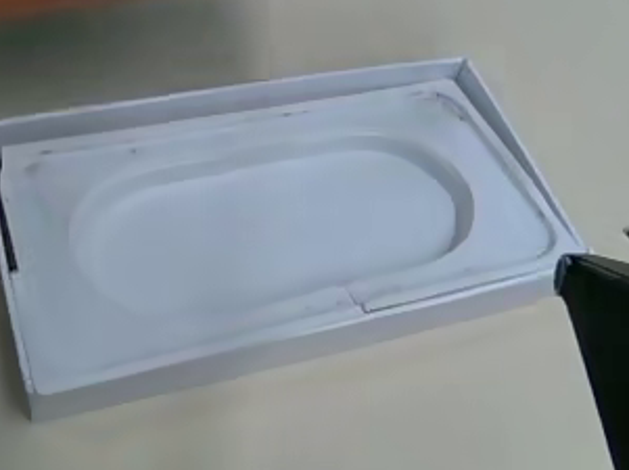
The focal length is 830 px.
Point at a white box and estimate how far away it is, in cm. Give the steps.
Position in the image: (191, 239)
Edges: (0, 274), (532, 163)
Size in pixels = √((532 - 0)² + (274 - 163)²) = 543 px
Real size ≈ 19.0 cm
Depth = focal length × real size / size in pixels = 830 × 19.0 / 543 = 29.0 cm
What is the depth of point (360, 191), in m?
0.29
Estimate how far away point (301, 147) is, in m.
0.30
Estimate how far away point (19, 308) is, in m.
0.25
